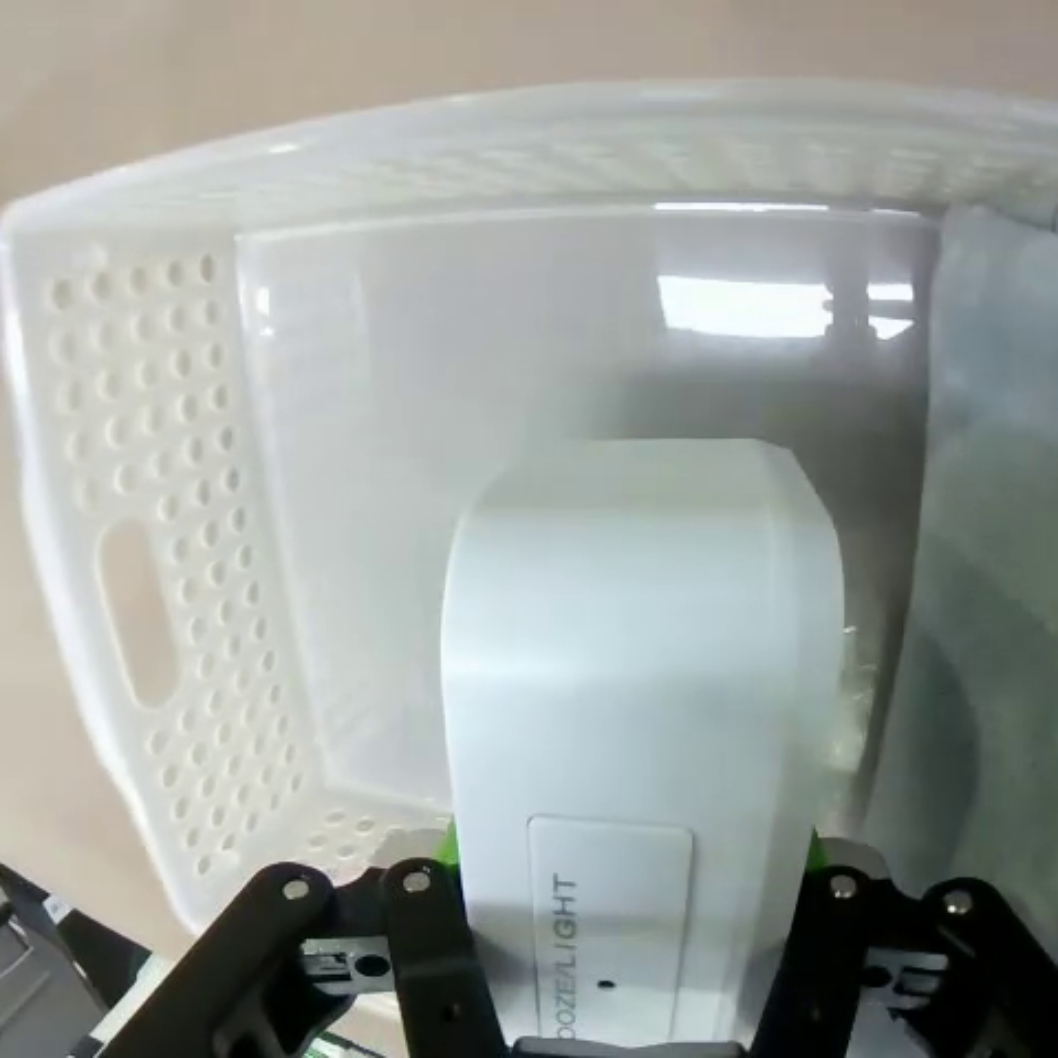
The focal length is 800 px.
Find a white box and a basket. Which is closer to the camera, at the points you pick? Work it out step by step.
White box: at (631, 664), depth ≈ 8.0 cm
Basket: at (126, 441), depth ≈ 17.2 cm
Depths: 8.0 < 17.2
Closer to the camera: white box
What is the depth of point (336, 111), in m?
0.178
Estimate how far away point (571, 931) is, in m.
0.093
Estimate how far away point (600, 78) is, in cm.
15.3
